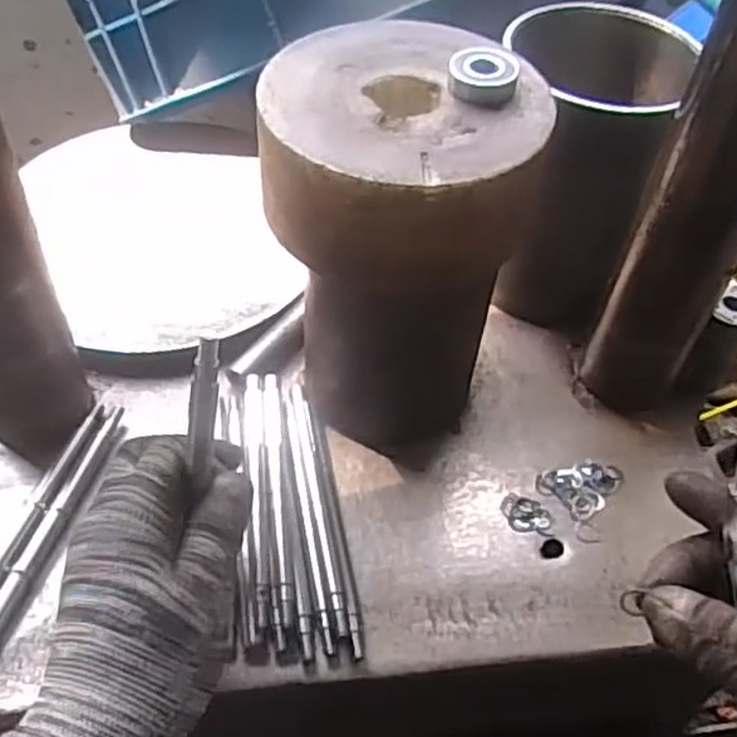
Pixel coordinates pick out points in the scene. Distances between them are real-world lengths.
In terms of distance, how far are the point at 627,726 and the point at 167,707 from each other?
2.011 feet

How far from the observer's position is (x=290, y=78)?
1.306ft

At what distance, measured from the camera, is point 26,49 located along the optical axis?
90.8cm

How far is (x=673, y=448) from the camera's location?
0.530 metres

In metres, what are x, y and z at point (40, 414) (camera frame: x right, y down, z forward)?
(-0.199, 0.028, 0.486)

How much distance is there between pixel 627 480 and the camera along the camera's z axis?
1.686ft

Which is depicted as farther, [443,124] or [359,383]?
[359,383]

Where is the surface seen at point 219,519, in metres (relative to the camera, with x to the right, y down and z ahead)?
(-0.066, 0.066, 0.355)

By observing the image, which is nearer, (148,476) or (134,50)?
(148,476)

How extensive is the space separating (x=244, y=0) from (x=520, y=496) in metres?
0.430

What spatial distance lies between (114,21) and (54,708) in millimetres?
513

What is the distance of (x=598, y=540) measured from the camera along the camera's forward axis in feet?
1.602

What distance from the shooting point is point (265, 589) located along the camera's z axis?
0.439 m

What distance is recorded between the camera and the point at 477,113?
15.27 inches

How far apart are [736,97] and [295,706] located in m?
0.685

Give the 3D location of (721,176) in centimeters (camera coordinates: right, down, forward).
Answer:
(18.1, -9.9, 41.2)

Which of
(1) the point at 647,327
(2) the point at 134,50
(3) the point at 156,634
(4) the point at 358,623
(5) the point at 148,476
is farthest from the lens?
(2) the point at 134,50

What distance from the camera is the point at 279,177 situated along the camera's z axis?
384mm

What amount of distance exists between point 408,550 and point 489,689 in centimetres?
43.5

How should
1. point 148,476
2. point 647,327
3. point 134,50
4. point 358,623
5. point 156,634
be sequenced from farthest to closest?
point 134,50 > point 647,327 > point 358,623 > point 148,476 > point 156,634

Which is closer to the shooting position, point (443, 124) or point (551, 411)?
point (443, 124)

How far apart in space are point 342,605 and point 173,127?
0.437 m

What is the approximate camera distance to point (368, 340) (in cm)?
45.1
